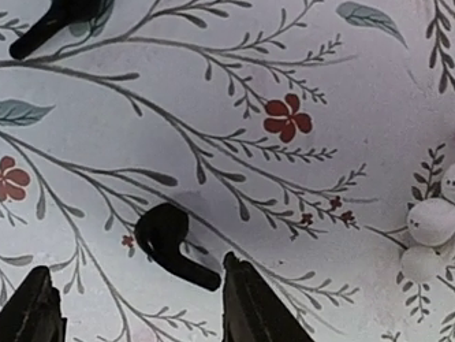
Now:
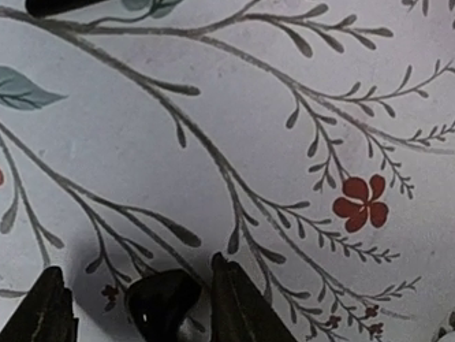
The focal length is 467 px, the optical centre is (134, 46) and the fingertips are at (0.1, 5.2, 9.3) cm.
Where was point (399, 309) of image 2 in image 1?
[360, 195]
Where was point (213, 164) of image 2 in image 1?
[165, 121]
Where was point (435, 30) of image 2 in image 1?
out of view
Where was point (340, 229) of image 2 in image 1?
[278, 142]
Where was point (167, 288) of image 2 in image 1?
[160, 218]
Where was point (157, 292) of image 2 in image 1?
[155, 223]
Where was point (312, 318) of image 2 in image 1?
[287, 219]
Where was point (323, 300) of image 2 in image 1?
[289, 202]
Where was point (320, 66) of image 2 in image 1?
[215, 31]
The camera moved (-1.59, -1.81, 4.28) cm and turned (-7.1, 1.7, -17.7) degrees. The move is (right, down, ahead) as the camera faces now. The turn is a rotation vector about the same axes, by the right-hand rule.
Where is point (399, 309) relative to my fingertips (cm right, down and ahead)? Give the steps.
Match in image 1: (360, 195)
Lens distortion: too large to triangulate
Estimated depth ≈ 9.1 cm
Right of the camera ≈ 6.6 cm
Down from the camera ≈ 6.6 cm
From the fingertips = (right, down, depth) - fingertips = (6.6, 6.6, 9.1) - (0.1, 5.2, 9.3) = (6.5, 1.4, -0.2) cm
Between the fingers? no
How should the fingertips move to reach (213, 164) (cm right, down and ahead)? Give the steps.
Match in image 1: (165, 121)
Lens distortion: small
Corrected for the turn = (165, 121) rotated by (7.1, -1.7, 17.7) degrees = (136, 67)
Shift in y = 67 - 164 = -97 px
Pixels from centre = 67 - 46 = 21 px
Depth = (focal length · move down - pixels from centre · move ahead) / shift = (467 · (-1.81) - 21 · 4.28) / (-97) = (-845.27 - 89.88) / (-97) = -935.15 / (-97) = 9.6 cm
Right of the camera = (x - centre x) · depth / focal length = (213 - 134) · 9.6 / 467 = 1.6 cm
Down from the camera = (y - centre y) · depth / focal length = (164 - 46) · 9.6 / 467 = 2.4 cm
From the fingertips = (right, down, depth) - fingertips = (1.6, 2.4, 9.6) - (0.1, 5.2, 9.3) = (1.5, -2.8, 0.3) cm
Between the fingers? no
